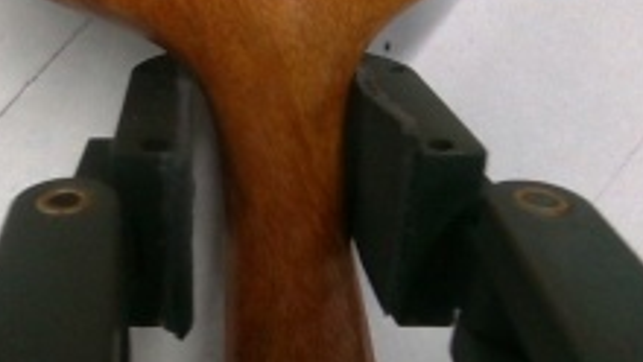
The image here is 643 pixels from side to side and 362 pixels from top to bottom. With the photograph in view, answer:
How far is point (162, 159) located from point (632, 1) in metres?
0.103

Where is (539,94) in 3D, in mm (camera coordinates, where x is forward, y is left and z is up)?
(126, -40, 16)

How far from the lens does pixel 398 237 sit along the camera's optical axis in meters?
0.079

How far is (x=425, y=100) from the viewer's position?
0.085 meters

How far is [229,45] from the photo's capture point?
0.079 meters

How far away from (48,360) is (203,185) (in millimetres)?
51

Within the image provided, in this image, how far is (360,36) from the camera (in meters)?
0.085

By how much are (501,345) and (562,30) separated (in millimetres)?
74

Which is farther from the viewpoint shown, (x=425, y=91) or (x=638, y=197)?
(x=638, y=197)

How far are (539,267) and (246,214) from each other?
0.038 meters

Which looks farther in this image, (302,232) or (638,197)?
(638,197)

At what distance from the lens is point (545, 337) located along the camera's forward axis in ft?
0.203

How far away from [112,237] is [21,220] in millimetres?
11

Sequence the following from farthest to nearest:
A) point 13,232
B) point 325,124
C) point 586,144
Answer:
point 586,144 > point 325,124 > point 13,232

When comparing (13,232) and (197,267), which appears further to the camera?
(197,267)

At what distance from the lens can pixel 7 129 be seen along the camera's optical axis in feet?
0.327

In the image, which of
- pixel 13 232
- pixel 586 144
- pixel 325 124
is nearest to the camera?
pixel 13 232

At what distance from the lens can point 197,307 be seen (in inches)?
4.26

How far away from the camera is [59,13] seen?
0.102m

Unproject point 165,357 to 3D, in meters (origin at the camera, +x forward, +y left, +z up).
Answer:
(0.107, 0.027, -0.031)

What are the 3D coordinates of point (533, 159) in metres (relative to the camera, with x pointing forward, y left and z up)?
(0.125, -0.039, 0.004)

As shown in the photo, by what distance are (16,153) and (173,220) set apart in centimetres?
4.4

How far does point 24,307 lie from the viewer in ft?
0.180
